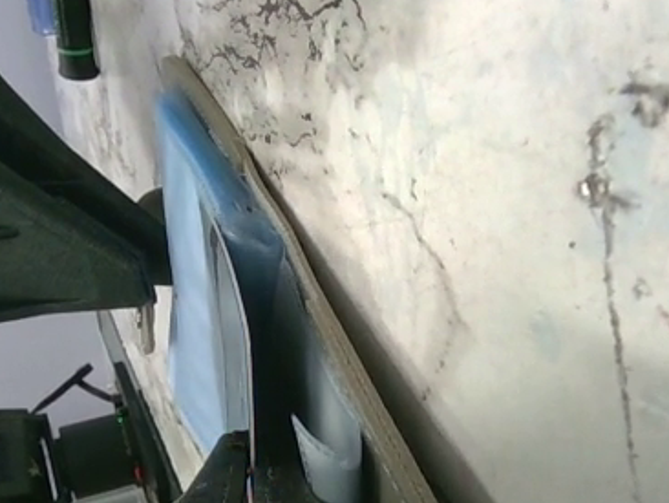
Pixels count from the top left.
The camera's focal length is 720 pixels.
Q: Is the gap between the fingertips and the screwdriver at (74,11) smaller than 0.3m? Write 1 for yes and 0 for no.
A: 1
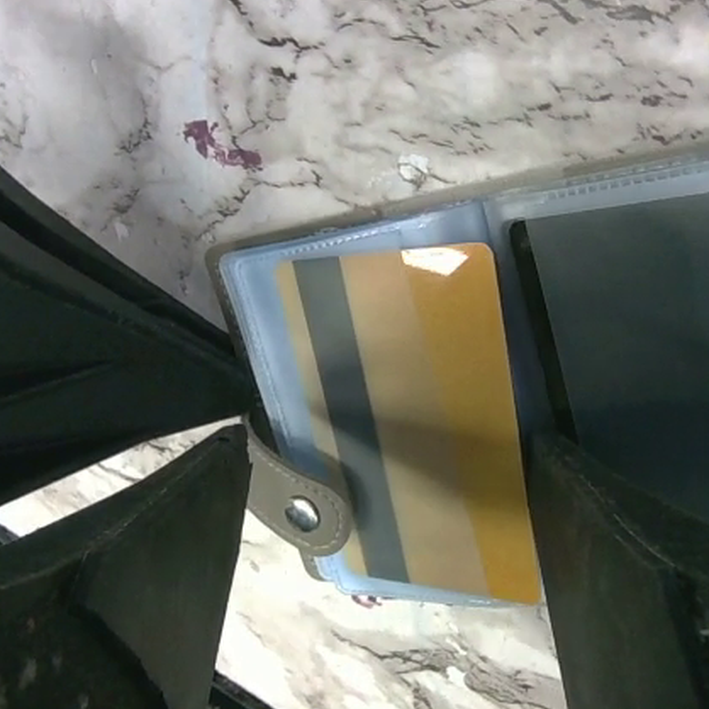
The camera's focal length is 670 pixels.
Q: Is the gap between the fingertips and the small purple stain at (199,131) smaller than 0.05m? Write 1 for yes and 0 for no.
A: 0
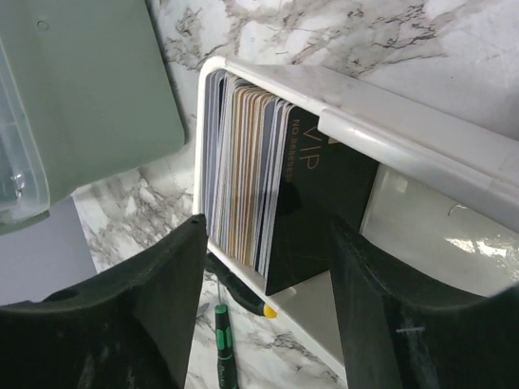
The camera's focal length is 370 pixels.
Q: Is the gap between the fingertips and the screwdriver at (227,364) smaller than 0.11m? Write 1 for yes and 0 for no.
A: 0
